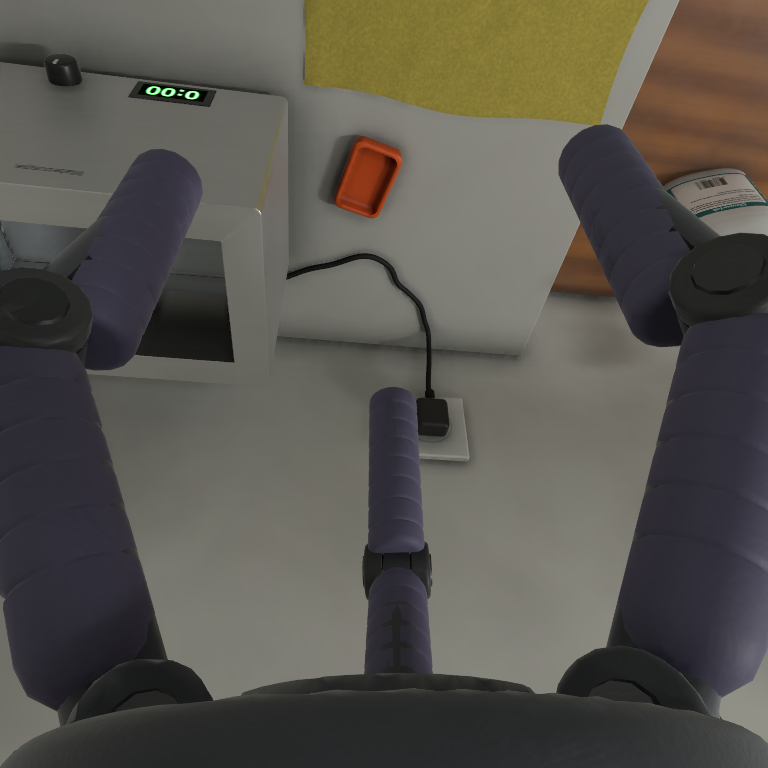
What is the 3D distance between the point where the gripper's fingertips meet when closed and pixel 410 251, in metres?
0.489

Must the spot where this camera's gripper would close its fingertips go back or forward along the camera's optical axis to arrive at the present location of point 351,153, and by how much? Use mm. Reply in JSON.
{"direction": "forward", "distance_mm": 376}

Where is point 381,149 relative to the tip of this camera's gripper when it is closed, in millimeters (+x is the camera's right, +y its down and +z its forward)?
(-2, -185, 372)

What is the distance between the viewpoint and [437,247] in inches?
23.54

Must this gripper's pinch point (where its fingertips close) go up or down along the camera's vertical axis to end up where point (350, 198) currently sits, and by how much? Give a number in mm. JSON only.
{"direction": "up", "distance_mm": 156}

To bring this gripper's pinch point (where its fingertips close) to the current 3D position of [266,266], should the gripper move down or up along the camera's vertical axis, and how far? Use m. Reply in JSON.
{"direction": "up", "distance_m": 0.062}

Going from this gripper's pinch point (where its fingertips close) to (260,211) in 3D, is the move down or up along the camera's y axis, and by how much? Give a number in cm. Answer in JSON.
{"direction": "up", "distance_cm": 8.7}

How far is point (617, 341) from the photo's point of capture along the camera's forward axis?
0.773 metres

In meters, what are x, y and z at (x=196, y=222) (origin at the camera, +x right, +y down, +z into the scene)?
(-0.121, -0.105, 0.366)

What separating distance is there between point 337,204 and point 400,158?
75 millimetres

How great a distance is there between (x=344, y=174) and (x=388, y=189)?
0.141 ft

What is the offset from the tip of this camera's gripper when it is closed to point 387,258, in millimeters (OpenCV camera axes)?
(4, -112, 480)

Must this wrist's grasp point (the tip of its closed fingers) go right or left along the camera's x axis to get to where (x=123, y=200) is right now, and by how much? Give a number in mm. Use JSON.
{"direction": "left", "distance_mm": 44}

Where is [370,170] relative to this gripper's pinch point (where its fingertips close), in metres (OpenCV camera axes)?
(-0.013, -0.175, 0.397)

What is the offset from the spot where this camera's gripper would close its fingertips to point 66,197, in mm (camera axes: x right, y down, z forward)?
(-198, -93, 223)

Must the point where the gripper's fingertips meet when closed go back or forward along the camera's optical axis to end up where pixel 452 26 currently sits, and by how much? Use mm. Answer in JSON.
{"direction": "forward", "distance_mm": 311}

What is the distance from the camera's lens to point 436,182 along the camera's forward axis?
1.776ft

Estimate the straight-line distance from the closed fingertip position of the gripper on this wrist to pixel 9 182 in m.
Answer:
0.331

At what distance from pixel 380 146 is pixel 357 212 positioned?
6.8cm

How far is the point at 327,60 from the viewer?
45.7 centimetres
